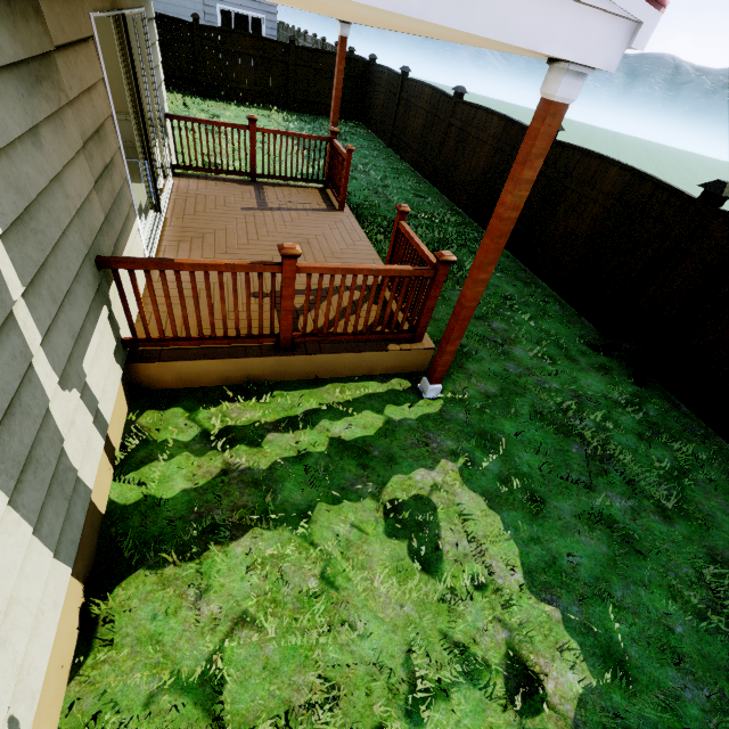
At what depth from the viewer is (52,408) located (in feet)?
6.21

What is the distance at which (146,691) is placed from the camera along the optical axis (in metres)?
1.93

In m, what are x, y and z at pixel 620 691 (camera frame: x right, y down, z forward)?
(1.62, 2.07, 2.31)

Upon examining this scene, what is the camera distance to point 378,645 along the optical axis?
2.26 meters

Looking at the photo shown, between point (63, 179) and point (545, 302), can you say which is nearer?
point (63, 179)

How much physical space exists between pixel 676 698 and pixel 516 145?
26.7 ft

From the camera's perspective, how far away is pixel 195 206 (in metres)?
5.57

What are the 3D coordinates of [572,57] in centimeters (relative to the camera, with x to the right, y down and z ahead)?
(115, -170, 202)

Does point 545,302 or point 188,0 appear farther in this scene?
point 188,0

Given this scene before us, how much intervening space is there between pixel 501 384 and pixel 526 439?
0.79m

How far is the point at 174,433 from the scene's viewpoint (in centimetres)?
305

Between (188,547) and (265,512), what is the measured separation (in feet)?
1.78

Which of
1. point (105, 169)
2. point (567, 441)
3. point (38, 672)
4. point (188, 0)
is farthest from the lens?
point (188, 0)

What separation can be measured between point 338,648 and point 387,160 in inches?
486

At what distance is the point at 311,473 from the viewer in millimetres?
3041

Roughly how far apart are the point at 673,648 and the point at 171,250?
6034mm

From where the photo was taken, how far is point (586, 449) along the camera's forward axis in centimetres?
376

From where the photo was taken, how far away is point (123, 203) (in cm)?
334

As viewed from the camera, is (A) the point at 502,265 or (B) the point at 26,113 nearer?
(B) the point at 26,113

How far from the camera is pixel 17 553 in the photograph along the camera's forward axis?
1521mm

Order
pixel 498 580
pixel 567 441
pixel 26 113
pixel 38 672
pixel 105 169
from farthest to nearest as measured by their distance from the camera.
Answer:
1. pixel 567 441
2. pixel 105 169
3. pixel 498 580
4. pixel 26 113
5. pixel 38 672

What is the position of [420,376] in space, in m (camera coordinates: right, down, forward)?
(0.64, 0.14, 4.15)

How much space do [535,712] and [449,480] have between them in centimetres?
150
